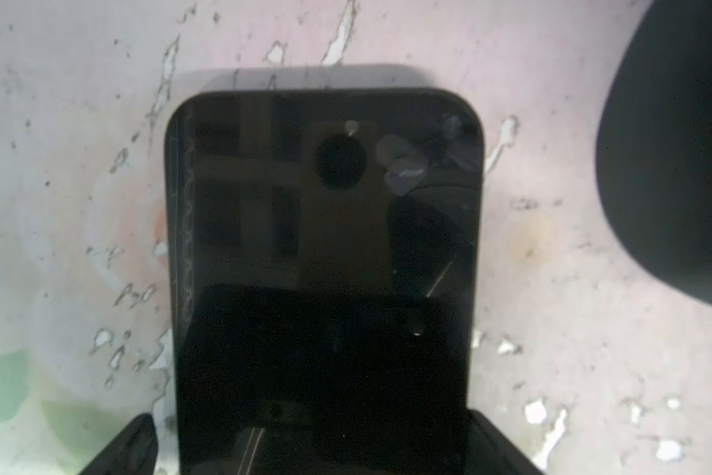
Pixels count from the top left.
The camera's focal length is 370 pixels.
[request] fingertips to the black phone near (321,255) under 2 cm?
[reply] no
